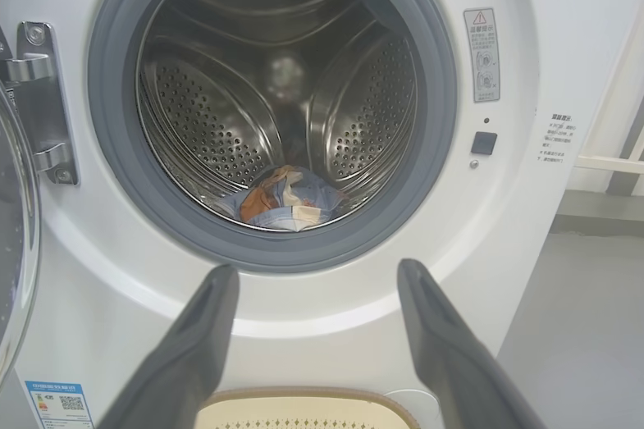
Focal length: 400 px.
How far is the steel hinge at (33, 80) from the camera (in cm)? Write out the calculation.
Physical size ≈ 13.6 cm
Opposite edges: (23, 21), (51, 181)
Apparent size = sqrt((51 - 23)^2 + (181 - 21)^2) = 162 px
Depth = focal length * physical size / apparent size = 400 * 13.6 / 162 = 33.6 cm
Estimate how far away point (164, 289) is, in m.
0.44
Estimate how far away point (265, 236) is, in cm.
48.3
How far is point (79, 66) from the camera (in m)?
0.33
